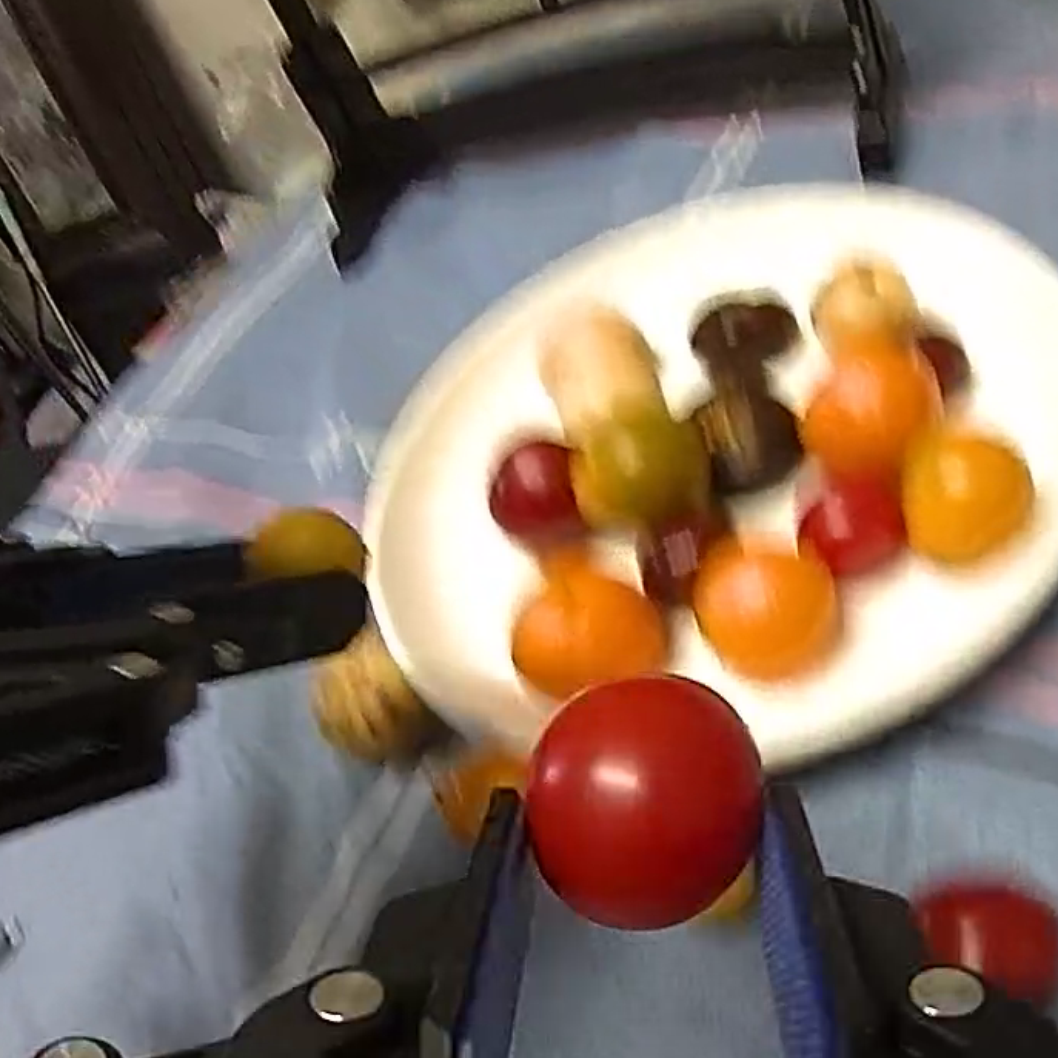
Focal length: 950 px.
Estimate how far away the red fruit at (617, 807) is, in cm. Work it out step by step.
True size ≈ 2.9 cm
Opposite edges: (527, 822), (762, 784)
Size in the image = √((762 − 527)² + (822 − 784)²) = 238 px
Distance = focal length × true size / size in the image = 950 × 2.9 / 238 = 11.6 cm
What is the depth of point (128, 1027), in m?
0.265
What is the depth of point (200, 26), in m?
1.304
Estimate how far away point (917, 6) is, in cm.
53.3
